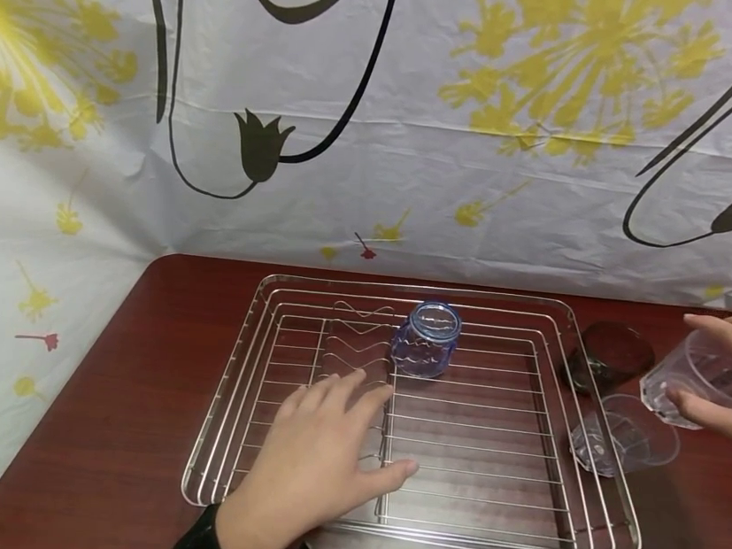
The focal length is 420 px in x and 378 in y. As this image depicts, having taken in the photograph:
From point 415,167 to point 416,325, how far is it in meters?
0.215

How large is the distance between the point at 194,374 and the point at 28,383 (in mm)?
184

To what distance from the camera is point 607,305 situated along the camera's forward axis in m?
0.672

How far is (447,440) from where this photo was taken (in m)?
0.509

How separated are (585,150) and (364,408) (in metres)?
0.403

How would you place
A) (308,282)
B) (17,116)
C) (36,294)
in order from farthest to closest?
(308,282) > (36,294) > (17,116)

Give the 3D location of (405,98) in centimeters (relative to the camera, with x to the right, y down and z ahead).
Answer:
(4.1, -20.9, 45.6)

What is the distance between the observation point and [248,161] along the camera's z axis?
53.6 cm

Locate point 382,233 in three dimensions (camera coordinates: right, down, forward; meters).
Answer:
(0.024, -0.066, 0.619)

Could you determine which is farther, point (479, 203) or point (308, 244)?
point (308, 244)

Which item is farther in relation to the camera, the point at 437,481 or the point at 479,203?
the point at 479,203

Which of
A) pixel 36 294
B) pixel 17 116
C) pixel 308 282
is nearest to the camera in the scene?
pixel 17 116

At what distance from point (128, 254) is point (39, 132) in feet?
0.821

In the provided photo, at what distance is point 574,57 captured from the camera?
16.13 inches

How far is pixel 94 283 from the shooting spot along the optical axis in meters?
0.570

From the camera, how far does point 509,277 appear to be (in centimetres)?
66.3

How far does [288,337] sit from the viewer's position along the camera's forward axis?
609 mm

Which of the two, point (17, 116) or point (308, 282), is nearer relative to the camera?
point (17, 116)

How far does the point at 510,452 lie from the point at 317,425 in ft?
0.948

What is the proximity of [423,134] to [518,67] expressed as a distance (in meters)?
0.116

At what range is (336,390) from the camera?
371 mm

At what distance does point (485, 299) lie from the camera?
552mm

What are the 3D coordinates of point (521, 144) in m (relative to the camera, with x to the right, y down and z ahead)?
(0.177, -0.164, 0.484)
